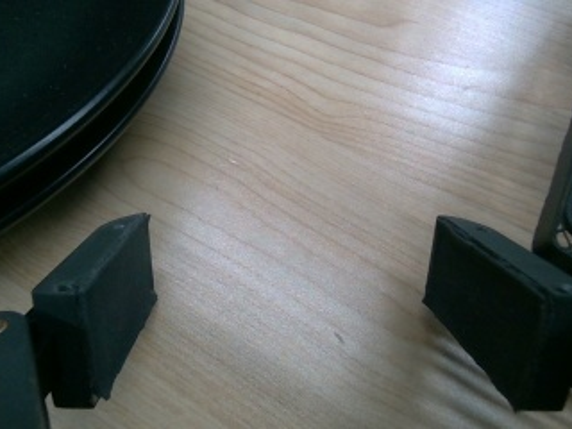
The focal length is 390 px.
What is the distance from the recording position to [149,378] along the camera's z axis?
91mm

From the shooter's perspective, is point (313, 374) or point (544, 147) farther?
point (544, 147)

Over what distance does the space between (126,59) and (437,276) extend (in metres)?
0.087

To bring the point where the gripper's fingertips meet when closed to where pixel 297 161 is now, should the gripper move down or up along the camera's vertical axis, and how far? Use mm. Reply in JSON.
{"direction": "up", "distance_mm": 24}

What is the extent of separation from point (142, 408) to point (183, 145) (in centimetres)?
7.9

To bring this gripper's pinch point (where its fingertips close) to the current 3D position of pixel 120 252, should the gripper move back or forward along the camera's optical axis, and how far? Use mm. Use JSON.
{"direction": "back", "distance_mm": 40}

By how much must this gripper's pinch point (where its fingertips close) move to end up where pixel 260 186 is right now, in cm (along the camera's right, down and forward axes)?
(-0.9, -1.5, 1.0)

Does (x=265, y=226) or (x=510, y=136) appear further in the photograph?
(x=510, y=136)

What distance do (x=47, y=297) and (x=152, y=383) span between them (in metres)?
0.042

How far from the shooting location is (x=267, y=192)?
4.80 inches

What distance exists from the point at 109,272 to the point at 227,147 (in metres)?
0.070

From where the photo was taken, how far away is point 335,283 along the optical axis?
0.109 m

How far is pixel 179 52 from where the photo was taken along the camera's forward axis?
15.1 cm

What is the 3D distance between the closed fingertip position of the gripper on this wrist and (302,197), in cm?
1.6

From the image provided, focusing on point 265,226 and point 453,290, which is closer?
point 453,290

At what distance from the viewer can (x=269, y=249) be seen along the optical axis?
4.41 inches

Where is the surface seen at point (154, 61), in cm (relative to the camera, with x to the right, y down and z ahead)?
(-3.6, -4.2, 10.3)

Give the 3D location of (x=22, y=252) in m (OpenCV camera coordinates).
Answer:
(-0.073, 0.011, 0.102)

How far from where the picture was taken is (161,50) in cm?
10.6

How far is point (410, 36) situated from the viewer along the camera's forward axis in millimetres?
171

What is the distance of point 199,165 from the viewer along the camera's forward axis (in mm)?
124

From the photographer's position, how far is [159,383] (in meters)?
0.090

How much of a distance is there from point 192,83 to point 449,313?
0.115 metres

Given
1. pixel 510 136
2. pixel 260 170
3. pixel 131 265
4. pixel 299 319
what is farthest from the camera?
pixel 510 136

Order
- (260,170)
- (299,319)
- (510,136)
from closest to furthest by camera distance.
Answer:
(299,319)
(260,170)
(510,136)

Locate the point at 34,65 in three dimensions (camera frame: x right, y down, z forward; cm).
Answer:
(-7.7, -4.6, 11.2)

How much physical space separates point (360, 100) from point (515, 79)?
6.8 centimetres
